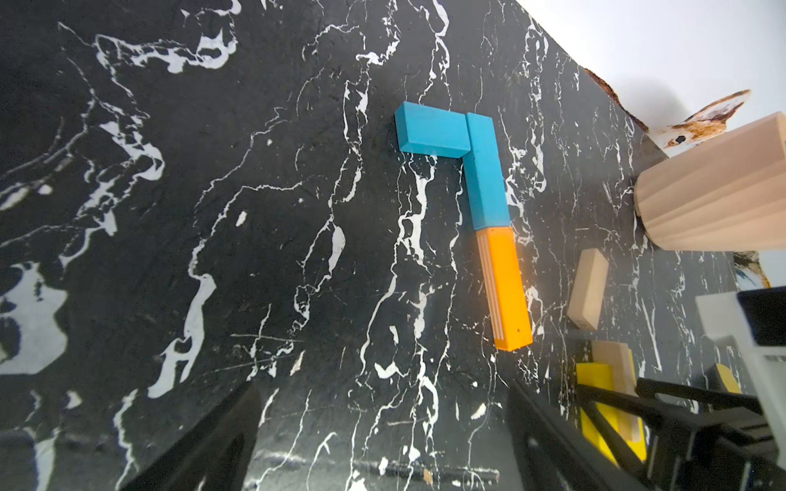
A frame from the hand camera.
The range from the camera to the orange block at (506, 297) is 210mm.
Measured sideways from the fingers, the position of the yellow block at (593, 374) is 185mm to the right.
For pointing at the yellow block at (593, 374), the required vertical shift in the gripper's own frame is down.
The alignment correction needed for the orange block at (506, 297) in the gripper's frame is 92mm to the right and 44mm down.
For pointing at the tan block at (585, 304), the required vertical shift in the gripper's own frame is down.
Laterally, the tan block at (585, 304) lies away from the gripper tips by 185mm to the right.
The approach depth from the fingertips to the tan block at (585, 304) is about 138mm.
